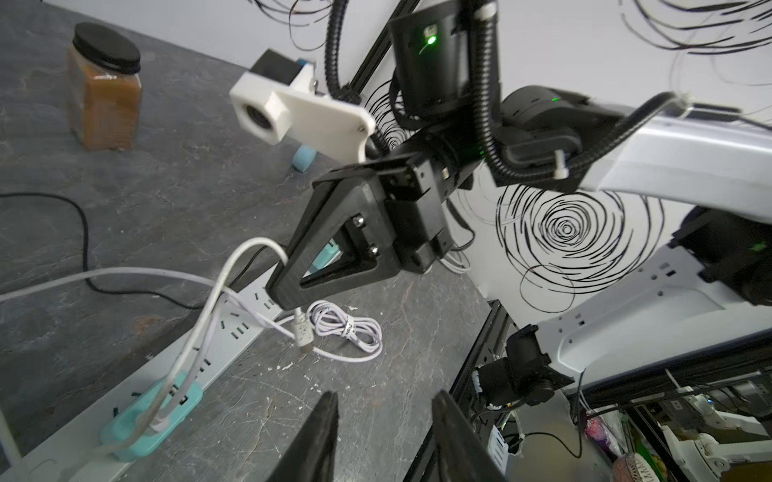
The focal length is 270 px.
the power strip seen at (76, 437) left-right relation to gripper: Left.
vertical error from the gripper axis to the power strip seen at (76, 437), wrist view: Down by 3.3 inches.
forward distance from the gripper tips along the gripper's axis to the power strip seen at (76, 437): 1.3 inches.
